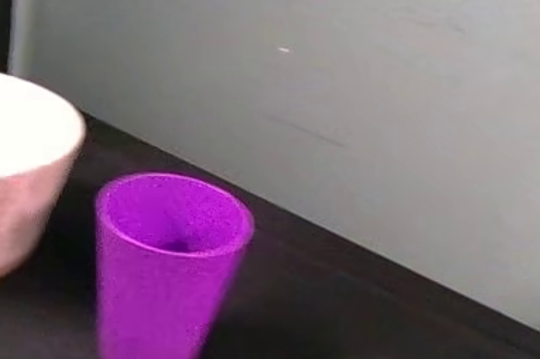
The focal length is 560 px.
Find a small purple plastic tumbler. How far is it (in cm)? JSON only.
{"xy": [174, 235], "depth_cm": 27.9}
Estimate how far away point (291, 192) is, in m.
0.79
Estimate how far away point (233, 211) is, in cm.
26.0
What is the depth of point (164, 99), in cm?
82.2
